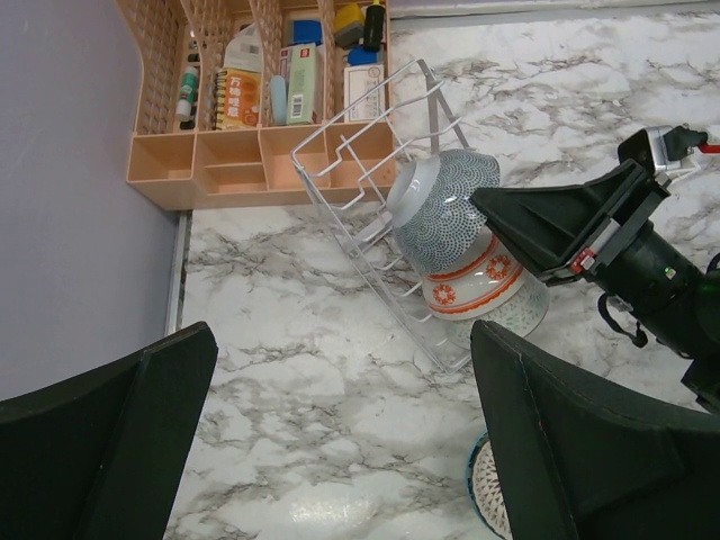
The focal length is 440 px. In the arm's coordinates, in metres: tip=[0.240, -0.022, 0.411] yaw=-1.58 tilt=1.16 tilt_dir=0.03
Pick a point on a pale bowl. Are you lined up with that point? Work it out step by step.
Pale bowl: pixel (529, 313)
Going straight down, the gripper lands at: (385, 385)
Gap right in the picture ~ 0.140 m
Gap up in the picture ~ 0.058 m
Picture right, in the arm's axes = (cos(yaw), sin(yaw)) = (cos(-1.58), sin(-1.58)) = (-0.009, -1.000)
Picture up, in the arm's axes = (-sin(yaw), cos(yaw)) = (1.000, -0.009)
Move = gap right * picture right + gap up * picture up = 0.140 * (-0.009, -1.000) + 0.058 * (1.000, -0.009) = (0.057, -0.141) m
Target = tip + move = (0.240, -0.022) + (0.057, -0.141) = (0.297, -0.163) m
Distance to move = sqrt(0.057**2 + (-0.141)**2) = 0.152 m
Lined up (within 0.02 m)? 0.152 >= 0.02, so no
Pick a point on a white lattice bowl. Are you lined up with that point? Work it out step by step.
White lattice bowl: pixel (486, 495)
Going straight down, the gripper lands at: (385, 385)
Gap right in the picture ~ 0.099 m
Gap up in the picture ~ -0.109 m
Picture right, in the arm's axes = (cos(yaw), sin(yaw)) = (cos(-1.58), sin(-1.58)) = (-0.009, -1.000)
Picture up, in the arm's axes = (-sin(yaw), cos(yaw)) = (1.000, -0.009)
Move = gap right * picture right + gap up * picture up = 0.099 * (-0.009, -1.000) + (-0.109) * (1.000, -0.009) = (-0.110, -0.098) m
Target = tip + move = (0.240, -0.022) + (-0.110, -0.098) = (0.130, -0.120) m
Distance to move = sqrt((-0.110)**2 + (-0.098)**2) = 0.147 m
Lined up (within 0.02 m)? 0.147 >= 0.02, so no
